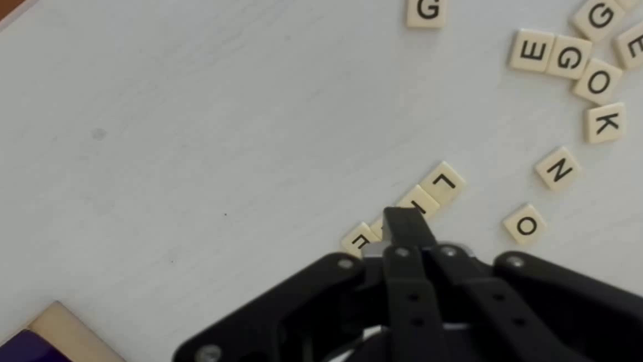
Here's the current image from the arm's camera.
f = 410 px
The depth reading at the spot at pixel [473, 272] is 11.4 cm.
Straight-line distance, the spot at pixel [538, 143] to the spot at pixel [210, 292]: 20.7 cm.
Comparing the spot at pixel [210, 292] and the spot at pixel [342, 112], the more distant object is the spot at pixel [210, 292].
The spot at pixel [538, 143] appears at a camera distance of 21.8 cm.
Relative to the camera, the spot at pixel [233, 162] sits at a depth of 22.4 cm.
